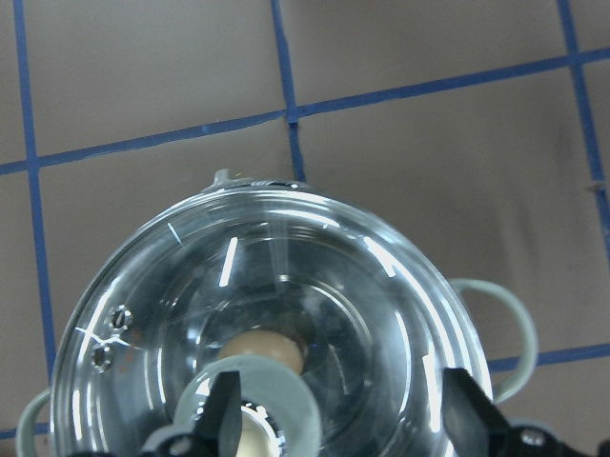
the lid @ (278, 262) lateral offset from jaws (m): left: 0.032
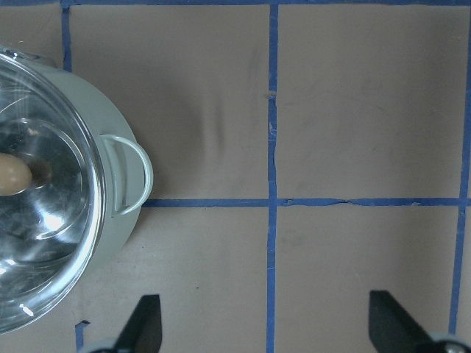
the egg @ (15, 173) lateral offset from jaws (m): left: 0.231
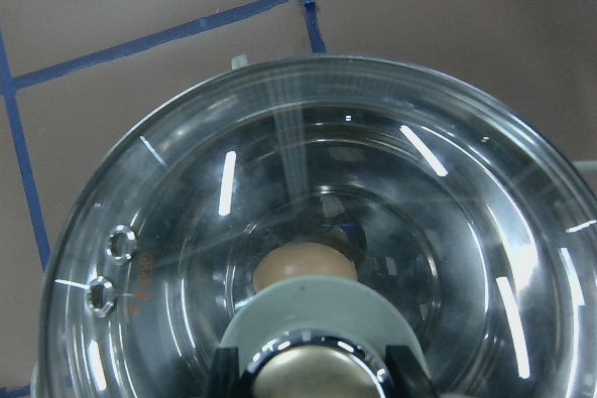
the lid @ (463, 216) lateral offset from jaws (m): right: 0.076
